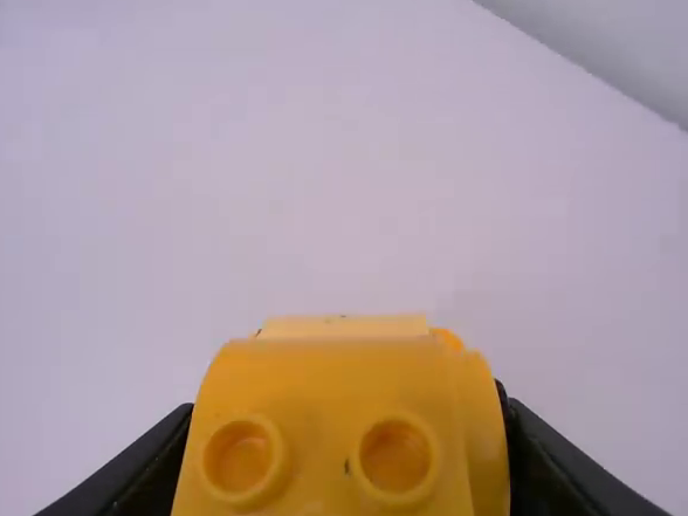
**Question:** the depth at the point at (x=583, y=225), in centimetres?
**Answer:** It's roughly 23.8 centimetres from the lens.

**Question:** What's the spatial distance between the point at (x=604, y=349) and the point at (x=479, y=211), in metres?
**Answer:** Estimated: 0.086 metres.

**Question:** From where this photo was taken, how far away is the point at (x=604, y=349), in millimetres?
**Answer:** Somewhere near 207 millimetres.

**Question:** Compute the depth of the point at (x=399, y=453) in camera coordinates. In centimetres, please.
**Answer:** Roughly 6.6 centimetres from the viewpoint.

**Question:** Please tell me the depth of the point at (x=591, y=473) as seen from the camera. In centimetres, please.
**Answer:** 6.2 centimetres or so.

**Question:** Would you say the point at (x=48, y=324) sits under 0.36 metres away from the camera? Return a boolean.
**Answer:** True

